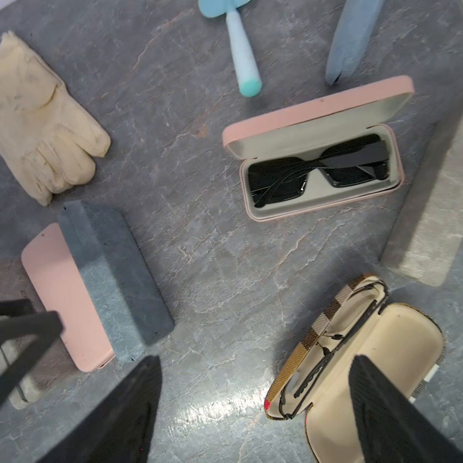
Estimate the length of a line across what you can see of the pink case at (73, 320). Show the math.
True span ≈ 16.2 cm
Edges: (37, 236), (95, 369)
Apparent span = sqrt((95 - 37)^2 + (369 - 236)^2) = 145 px
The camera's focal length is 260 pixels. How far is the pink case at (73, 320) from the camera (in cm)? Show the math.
Depth = focal length * true span / apparent span = 260 * 16.2 / 145 = 29.0 cm
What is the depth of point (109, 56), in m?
0.35
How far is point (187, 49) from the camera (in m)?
0.33
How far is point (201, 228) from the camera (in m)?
0.31
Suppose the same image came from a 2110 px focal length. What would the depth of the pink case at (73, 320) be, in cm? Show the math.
Depth = focal length * true span / apparent span = 2110 * 16.2 / 145 = 235.7 cm
